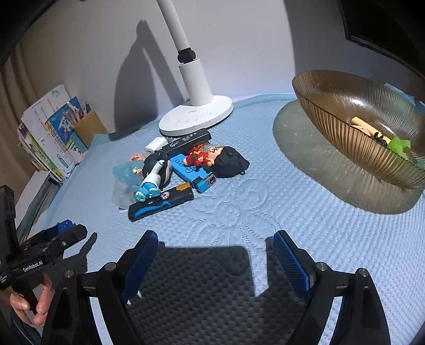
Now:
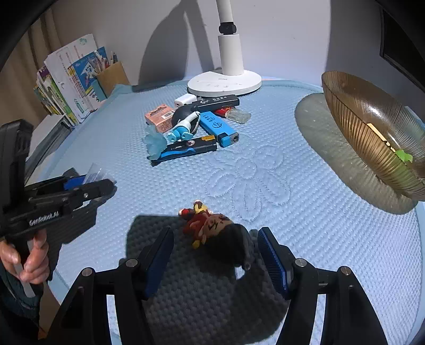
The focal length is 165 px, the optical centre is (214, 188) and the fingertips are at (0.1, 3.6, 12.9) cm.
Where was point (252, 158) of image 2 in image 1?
[233, 200]
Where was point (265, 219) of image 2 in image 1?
[256, 269]
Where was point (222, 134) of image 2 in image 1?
[197, 178]
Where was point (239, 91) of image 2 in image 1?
[211, 121]
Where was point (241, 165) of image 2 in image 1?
[222, 211]
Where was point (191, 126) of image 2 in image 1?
[161, 177]
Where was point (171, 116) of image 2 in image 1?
[142, 167]
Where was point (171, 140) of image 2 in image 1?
[141, 199]
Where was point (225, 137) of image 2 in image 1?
[201, 181]
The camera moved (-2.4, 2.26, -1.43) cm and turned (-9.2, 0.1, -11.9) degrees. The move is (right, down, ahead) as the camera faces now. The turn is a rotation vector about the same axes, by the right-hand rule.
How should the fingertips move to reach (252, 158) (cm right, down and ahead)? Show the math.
In image 1: (233, 200)
Lens distortion: too large to triangulate
Estimated depth ≈ 17.8 cm
Right of the camera ≈ 4.3 cm
Down from the camera ≈ -3.3 cm
Offset = (right, down, depth) - fingertips = (4.3, -3.3, 17.8) - (0.1, 3.6, 12.9) = (4.2, -6.9, 4.9) cm
Between the fingers? no
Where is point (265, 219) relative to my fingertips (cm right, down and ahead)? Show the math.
In image 1: (256, 269)
Lens distortion: large, but it mostly cancels out here
Corrected for the turn = (256, 269) rotated by (9.2, -0.1, 11.9) degrees = (239, 245)
Parallax in x = 239 - 265 = -26 px
Pixels from centre = 239 - 214 = 25 px
Depth = (focal length × move right - pixels from centre × move ahead) / parallax = (165 × (-2.4) - 25 × (-1.43)) / (-26) = (-396 - (-35.75)) / (-26) = -360.25 / (-26) = 13.9 cm
Right of the camera ≈ 4.5 cm
Down from the camera ≈ 2.8 cm
Offset = (right, down, depth) - fingertips = (4.5, 2.8, 13.9) - (0.1, 3.6, 12.9) = (4.4, -0.8, 1.0) cm
Between the fingers? maybe
